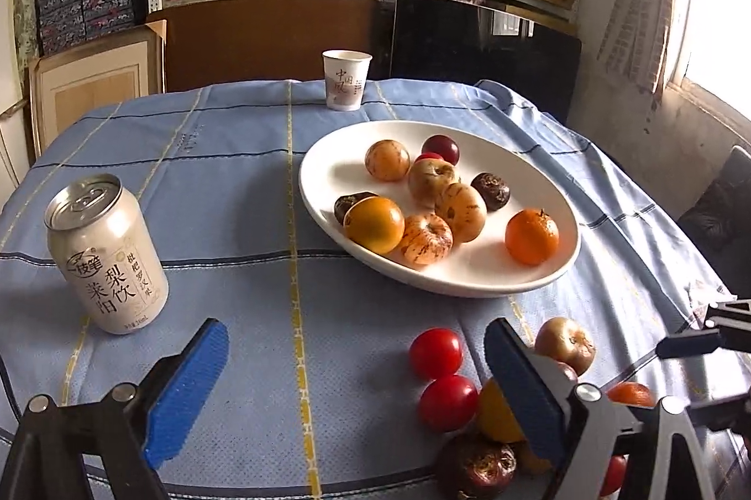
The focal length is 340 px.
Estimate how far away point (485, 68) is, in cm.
121.2
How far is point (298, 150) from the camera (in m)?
0.378
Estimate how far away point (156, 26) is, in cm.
90.0
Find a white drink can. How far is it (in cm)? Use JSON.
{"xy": [106, 254], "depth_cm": 14.4}
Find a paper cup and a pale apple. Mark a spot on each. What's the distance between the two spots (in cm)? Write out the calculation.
Paper cup: pixel (345, 79), depth ≈ 45.3 cm
Pale apple: pixel (566, 344), depth ≈ 17.4 cm
Gap across the image ≈ 32.3 cm
Depth gap = 45.3 - 17.4 = 27.9 cm
Distance = √(gap across the image² + depth gap²) = √(32.3² + 27.9²) = 42.7 cm
